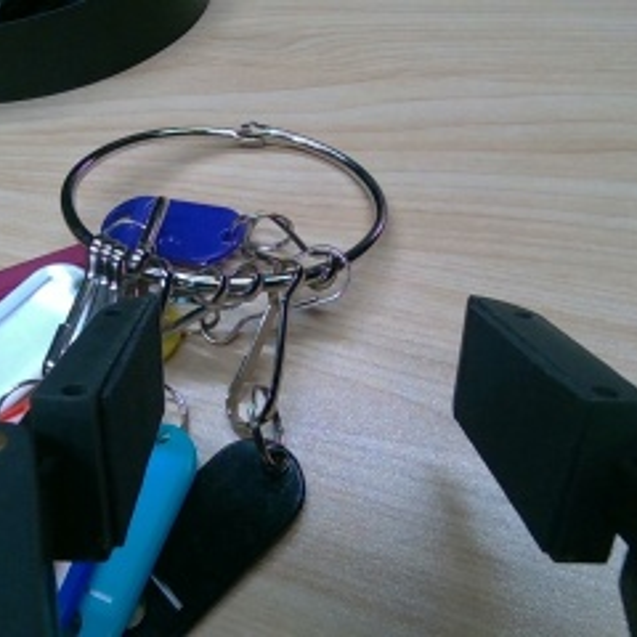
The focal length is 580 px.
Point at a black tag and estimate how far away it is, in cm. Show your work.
Pixel: (242, 502)
Edges: (146, 602), (287, 454)
Apparent size = sqrt((287 - 146)^2 + (602 - 454)^2) = 204 px
Actual size: about 3.8 cm
Depth = focal length * actual size / apparent size = 580 * 3.8 / 204 = 10.8 cm
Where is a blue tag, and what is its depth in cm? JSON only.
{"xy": [200, 234], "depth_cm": 15.9}
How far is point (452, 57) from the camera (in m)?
0.211
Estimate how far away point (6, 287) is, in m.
0.153
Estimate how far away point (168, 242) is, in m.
0.159
